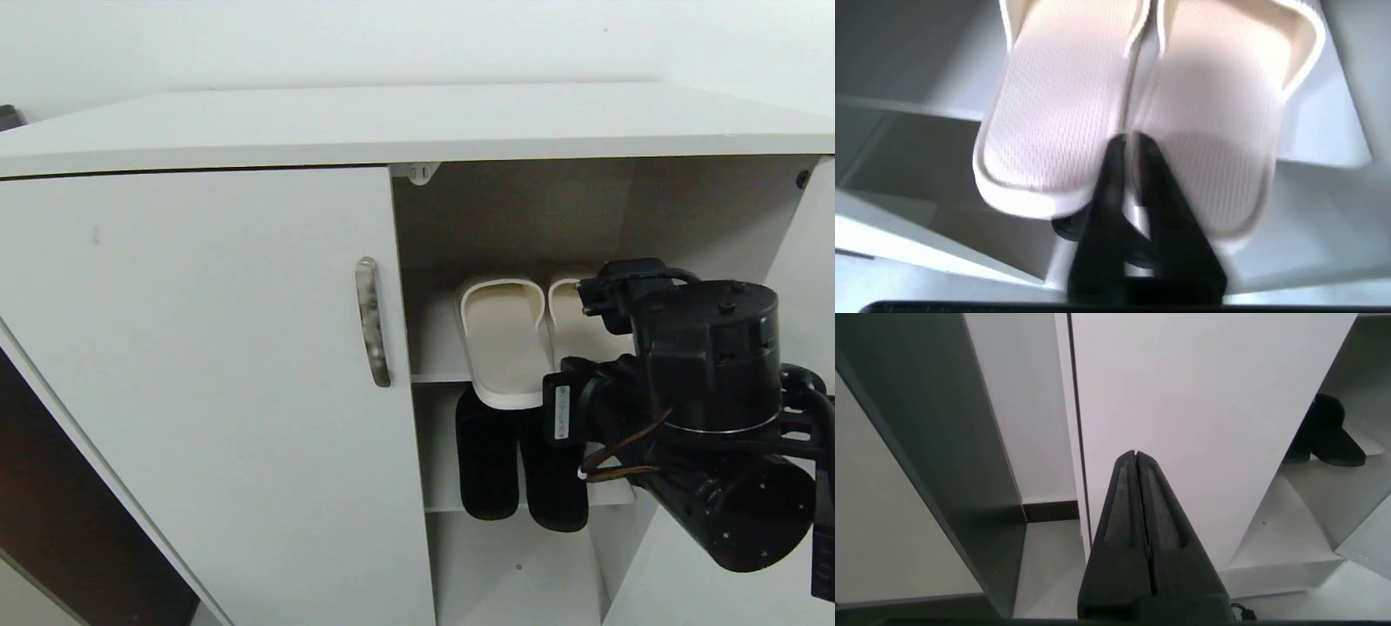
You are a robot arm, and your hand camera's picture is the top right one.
<question>What's the z-distance of the point at (987, 290) from the camera?
[A] 2335 millimeters
[B] 687 millimeters
[C] 1267 millimeters</question>
<answer>[B] 687 millimeters</answer>
